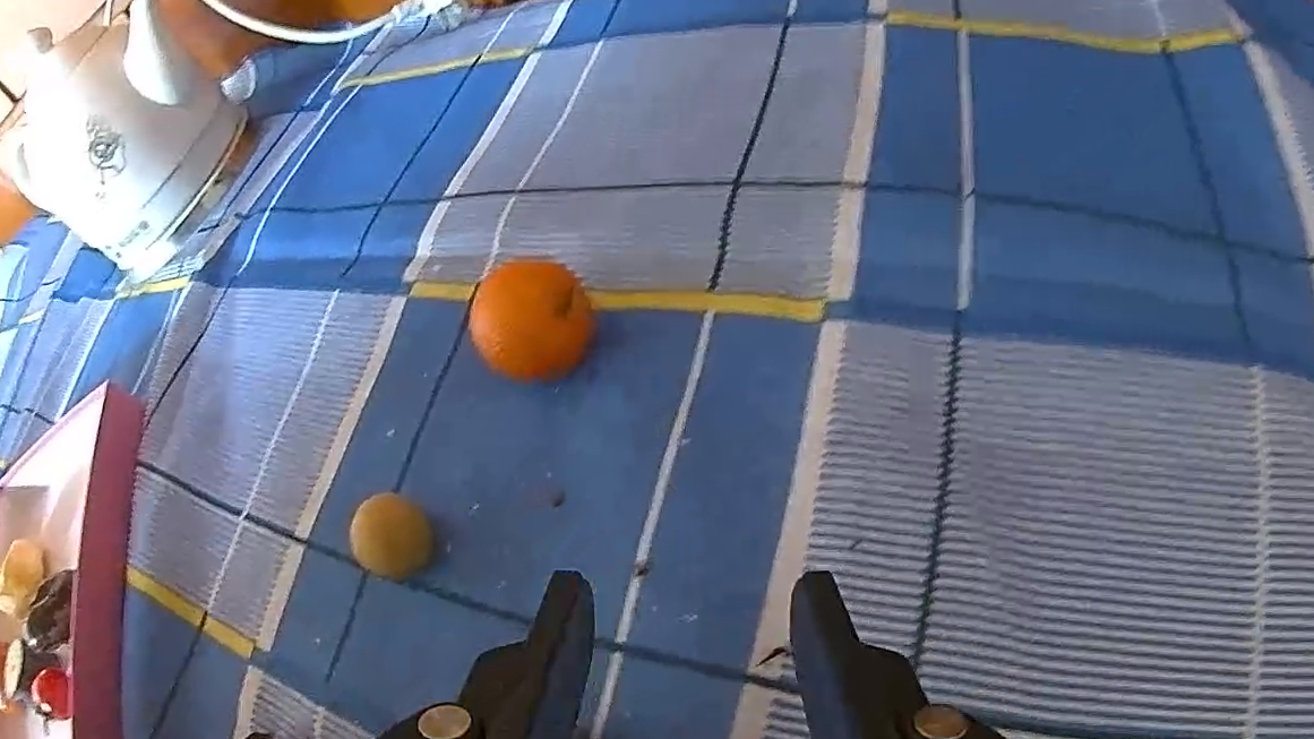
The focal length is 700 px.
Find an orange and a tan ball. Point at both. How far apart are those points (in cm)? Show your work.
Orange: pixel (532, 311), depth ≈ 20.3 cm
Tan ball: pixel (394, 535), depth ≈ 19.3 cm
Gap in the image plane ≈ 7.9 cm
Depth gap = 20.3 − 19.3 = 1.0 cm
Distance = √(gap in the image plane² + depth gap²) = √(7.9² + 1.0²) = 8.0 cm
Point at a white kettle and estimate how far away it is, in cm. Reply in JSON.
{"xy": [123, 137], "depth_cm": 30.1}
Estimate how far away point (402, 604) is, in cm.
20.1
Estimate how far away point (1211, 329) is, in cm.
16.5
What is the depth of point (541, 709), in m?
0.083
